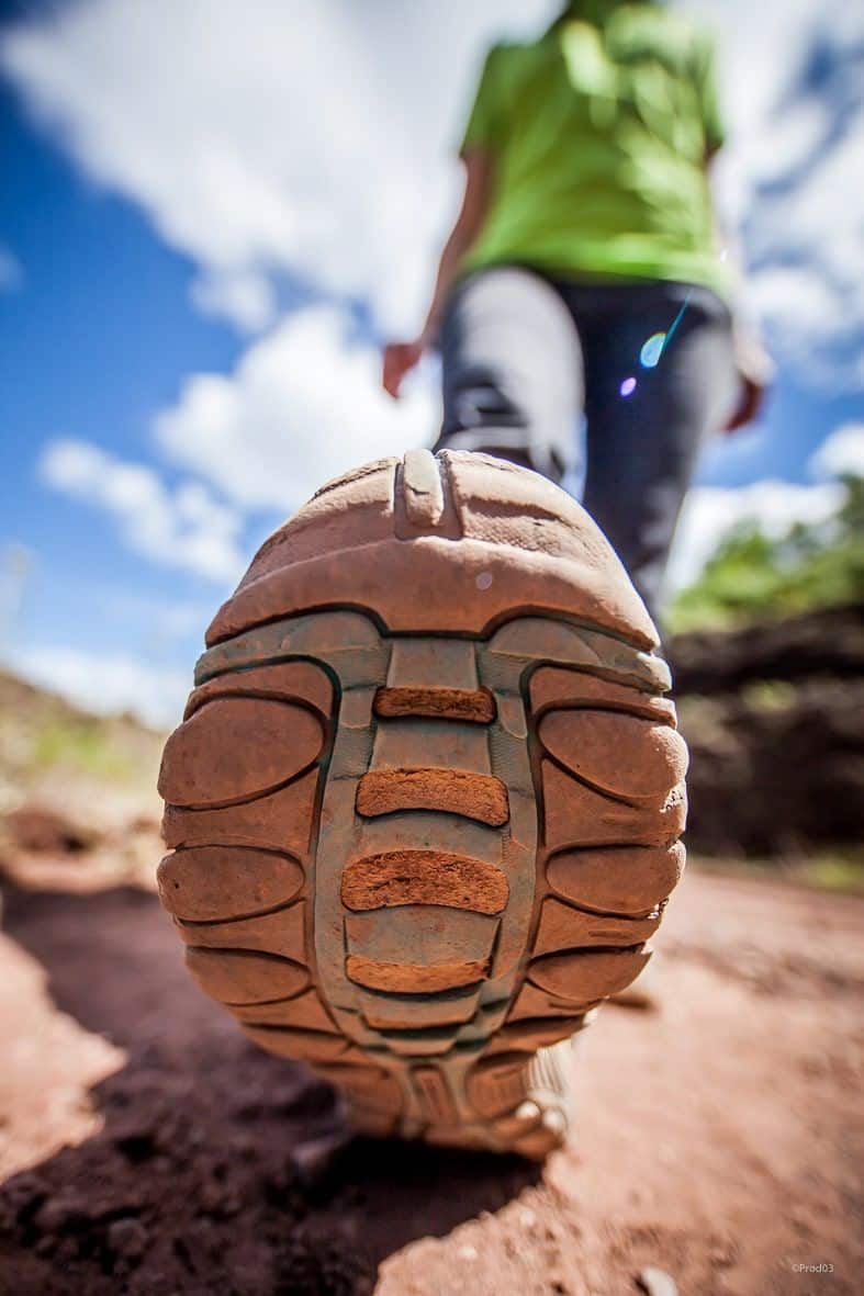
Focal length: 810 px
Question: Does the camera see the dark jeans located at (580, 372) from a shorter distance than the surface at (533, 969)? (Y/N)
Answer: N

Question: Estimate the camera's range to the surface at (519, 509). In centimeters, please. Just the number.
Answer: 64.6

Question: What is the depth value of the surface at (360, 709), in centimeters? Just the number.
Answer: 63.5

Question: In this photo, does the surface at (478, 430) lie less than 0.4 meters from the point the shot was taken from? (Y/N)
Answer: N

